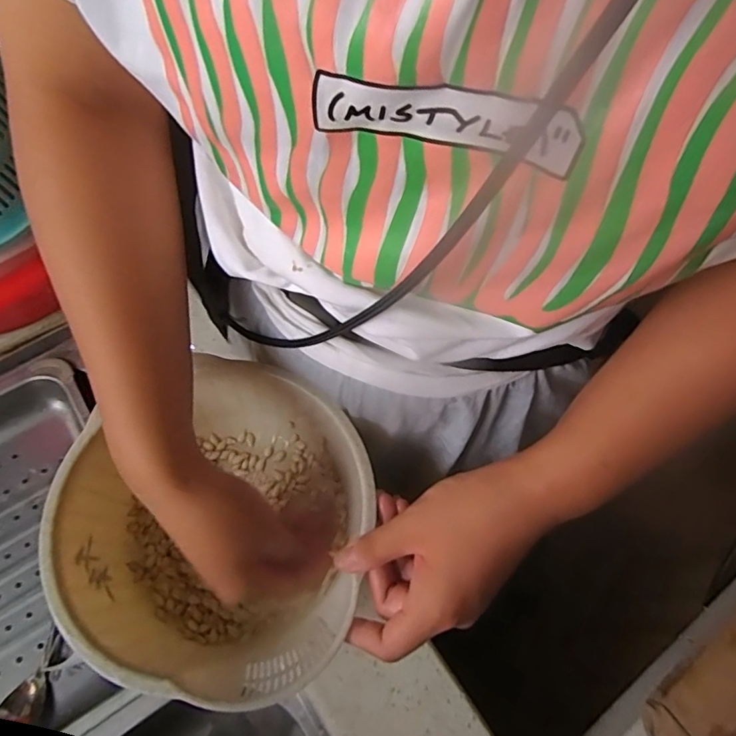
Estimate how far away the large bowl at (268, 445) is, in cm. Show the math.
Endpoints: (210, 354), (210, 711)
Physical size ≈ 26.5 cm
Size in the image = 711 − 354 = 357 px
Focal length ≈ 510 px
Distance from the camera = focal length × physical size / size in the image = 510 × 26.5 / 357 = 37.9 cm
